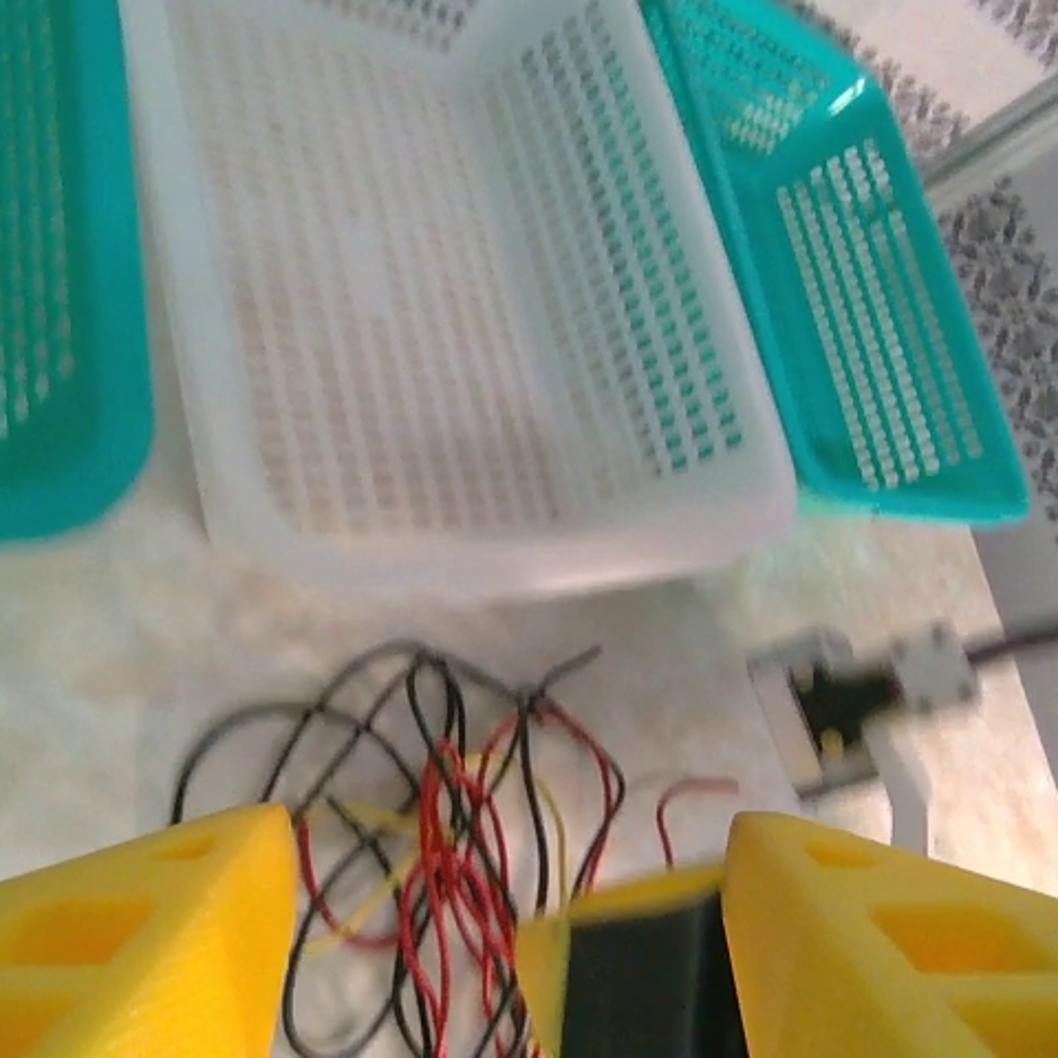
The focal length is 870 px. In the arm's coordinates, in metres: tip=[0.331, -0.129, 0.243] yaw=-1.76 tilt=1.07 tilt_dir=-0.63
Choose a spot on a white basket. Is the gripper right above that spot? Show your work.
White basket: pixel (470, 369)
Where the gripper would land: (42, 917)
Offset right in the image ≈ 0.133 m
Offset up in the image ≈ 0.250 m
Image right, in the arm's axes = (cos(yaw), sin(yaw)) = (cos(-1.76), sin(-1.76)) = (-0.188, -0.982)
Image up, in the arm's axes = (-sin(yaw), cos(yaw)) = (0.982, -0.188)
Move = offset right × image right + offset up × image up = 0.133 × (-0.188, -0.982) + 0.250 × (0.982, -0.188) = (0.220, -0.178) m
New position = tip + move = (0.331, -0.129) + (0.220, -0.178) = (0.551, -0.307) m
Length of the move = √(0.220² + (-0.178)²) = 0.283 m
Lined up (within 0.02 m)? 0.283 ≥ 0.02, so no
